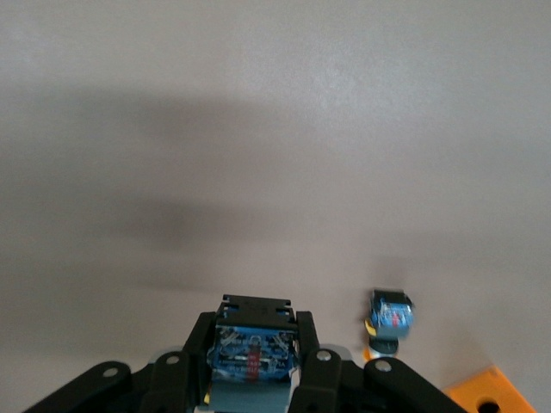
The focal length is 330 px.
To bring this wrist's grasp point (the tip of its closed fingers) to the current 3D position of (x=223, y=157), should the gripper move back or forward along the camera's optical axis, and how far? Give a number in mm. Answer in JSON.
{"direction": "forward", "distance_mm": 130}

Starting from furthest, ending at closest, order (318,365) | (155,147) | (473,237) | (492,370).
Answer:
(492,370) > (473,237) > (155,147) > (318,365)

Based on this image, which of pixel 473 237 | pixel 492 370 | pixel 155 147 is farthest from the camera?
pixel 492 370

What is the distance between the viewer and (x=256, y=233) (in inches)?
12.49

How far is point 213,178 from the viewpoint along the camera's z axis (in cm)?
30.0

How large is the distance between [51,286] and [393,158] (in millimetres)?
353

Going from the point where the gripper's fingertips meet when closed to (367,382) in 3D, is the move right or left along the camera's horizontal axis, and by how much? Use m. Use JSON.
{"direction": "right", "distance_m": 0.040}

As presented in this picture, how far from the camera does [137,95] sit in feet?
0.904

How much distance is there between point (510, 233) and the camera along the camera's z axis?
0.325 m

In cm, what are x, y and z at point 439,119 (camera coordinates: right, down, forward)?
(14.1, -7.7, 28.9)

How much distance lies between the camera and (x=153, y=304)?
337 mm

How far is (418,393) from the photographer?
0.310ft

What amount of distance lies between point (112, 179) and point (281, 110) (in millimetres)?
163

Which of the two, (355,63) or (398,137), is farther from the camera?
(398,137)

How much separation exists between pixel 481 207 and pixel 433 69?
13.8 cm

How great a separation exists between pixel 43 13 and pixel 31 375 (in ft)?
1.182

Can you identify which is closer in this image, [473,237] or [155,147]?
[155,147]

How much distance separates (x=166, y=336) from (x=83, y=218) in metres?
0.147

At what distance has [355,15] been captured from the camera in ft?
0.859

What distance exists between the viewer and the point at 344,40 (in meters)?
0.267

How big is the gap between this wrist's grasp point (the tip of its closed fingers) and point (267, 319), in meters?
0.028

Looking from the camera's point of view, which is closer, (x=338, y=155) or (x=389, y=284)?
(x=338, y=155)

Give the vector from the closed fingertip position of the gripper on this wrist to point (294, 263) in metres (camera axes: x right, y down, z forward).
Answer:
(0.028, -0.005, 0.164)

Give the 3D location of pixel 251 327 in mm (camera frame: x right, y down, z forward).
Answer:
(-10, 48, 133)

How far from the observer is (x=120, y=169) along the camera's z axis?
0.965ft

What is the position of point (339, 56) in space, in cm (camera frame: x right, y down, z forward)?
(5.1, -12.4, 27.1)

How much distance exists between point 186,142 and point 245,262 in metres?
0.126
